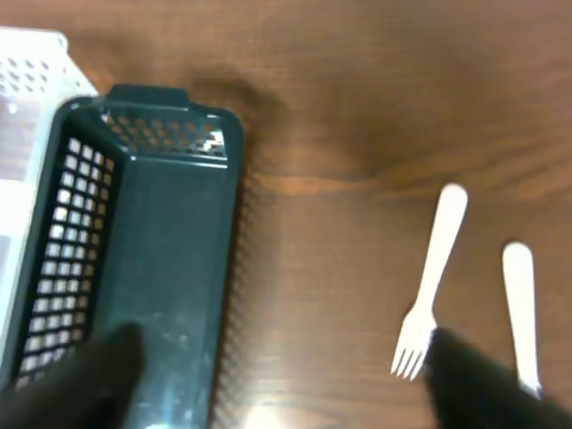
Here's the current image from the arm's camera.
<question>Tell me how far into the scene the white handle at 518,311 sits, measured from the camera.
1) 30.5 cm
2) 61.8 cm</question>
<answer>1)</answer>
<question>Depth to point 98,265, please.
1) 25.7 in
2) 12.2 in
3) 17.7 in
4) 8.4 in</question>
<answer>2)</answer>
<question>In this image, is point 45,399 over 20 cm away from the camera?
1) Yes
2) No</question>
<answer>2)</answer>
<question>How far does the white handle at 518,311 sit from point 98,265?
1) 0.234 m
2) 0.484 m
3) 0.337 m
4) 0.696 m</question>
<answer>3)</answer>
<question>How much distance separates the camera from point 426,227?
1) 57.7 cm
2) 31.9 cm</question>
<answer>2)</answer>
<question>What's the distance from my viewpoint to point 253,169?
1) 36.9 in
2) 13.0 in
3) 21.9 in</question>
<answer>2)</answer>
